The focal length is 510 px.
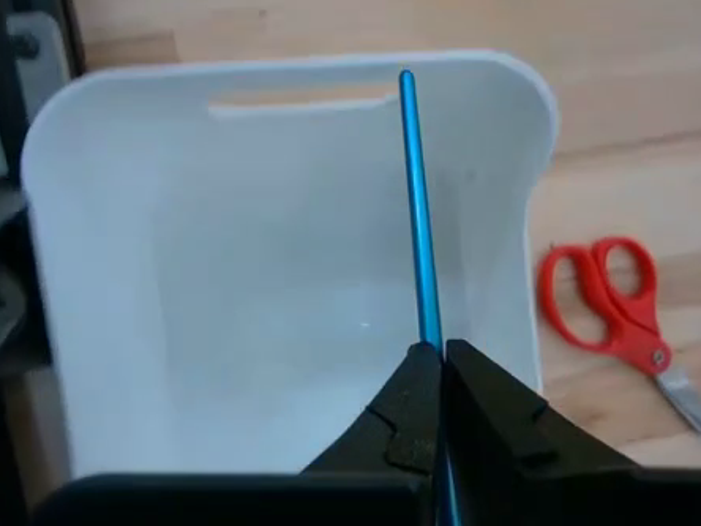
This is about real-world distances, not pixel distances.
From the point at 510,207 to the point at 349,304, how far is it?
7.9 cm

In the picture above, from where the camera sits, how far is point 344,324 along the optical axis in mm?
218

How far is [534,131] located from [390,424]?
121mm

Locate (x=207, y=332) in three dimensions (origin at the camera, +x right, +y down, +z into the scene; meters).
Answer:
(-0.058, 0.028, 0.213)

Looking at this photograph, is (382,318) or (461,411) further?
(382,318)

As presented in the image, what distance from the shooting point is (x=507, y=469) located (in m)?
0.060

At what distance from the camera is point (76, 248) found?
15.4 cm

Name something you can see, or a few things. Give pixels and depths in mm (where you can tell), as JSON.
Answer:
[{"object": "white bin", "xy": [117, 269], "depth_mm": 197}, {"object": "thin teal-shafted brush", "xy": [417, 221]}]

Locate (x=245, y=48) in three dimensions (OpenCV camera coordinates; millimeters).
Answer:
(-42, -86, 210)

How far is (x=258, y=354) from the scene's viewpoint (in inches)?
8.47

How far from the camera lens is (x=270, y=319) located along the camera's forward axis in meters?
0.215

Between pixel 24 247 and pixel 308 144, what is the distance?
4.37 inches

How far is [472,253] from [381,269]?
0.041m

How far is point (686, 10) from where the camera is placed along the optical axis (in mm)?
231

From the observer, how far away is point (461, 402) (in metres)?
0.080

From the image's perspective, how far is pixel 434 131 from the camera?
0.651ft

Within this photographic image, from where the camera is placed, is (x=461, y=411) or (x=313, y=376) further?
(x=313, y=376)
